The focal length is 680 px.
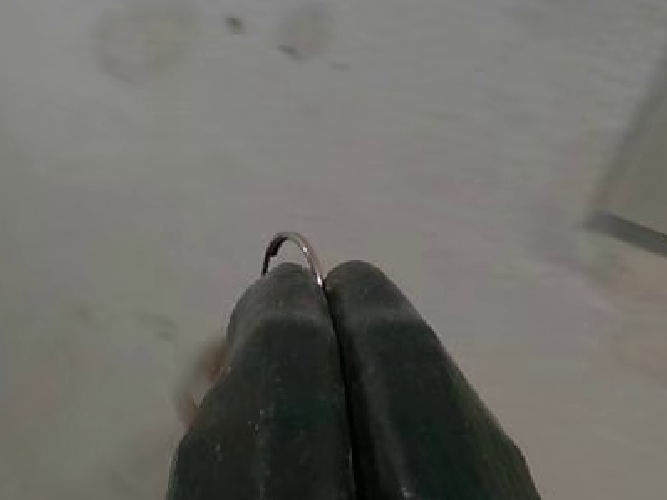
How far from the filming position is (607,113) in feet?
0.828

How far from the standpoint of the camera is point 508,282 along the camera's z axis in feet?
0.932

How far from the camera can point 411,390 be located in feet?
0.218

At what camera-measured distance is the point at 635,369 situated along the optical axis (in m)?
0.266

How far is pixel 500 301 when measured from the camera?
11.31 inches

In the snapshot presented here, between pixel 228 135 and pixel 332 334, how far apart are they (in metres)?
0.278

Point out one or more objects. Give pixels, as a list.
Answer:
- thin wire key ring (294,249)

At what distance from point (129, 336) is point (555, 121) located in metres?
0.277

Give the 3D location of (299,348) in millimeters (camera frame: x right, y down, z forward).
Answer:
(-4, 10, 70)

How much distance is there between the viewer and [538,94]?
10.35 inches

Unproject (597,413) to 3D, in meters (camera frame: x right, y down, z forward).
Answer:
(0.104, 0.065, 0.277)

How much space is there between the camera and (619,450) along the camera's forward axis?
27.6cm

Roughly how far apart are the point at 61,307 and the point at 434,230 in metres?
0.275

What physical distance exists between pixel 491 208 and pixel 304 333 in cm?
22.1

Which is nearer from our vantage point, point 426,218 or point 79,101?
point 426,218

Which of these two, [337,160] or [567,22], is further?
[337,160]

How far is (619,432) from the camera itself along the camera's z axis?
0.274 metres

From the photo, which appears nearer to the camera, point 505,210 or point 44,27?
point 505,210
